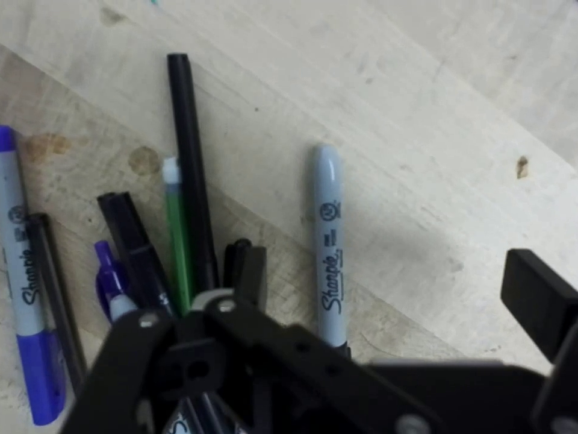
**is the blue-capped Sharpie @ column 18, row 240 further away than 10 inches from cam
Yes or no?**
No.

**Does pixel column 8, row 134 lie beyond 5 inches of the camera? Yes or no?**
Yes.

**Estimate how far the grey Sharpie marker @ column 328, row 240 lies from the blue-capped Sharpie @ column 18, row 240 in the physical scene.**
Approx. 5.0 inches.

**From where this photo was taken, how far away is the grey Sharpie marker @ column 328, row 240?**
Approx. 7.0 inches.

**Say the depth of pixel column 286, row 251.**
Approx. 7.5 inches.

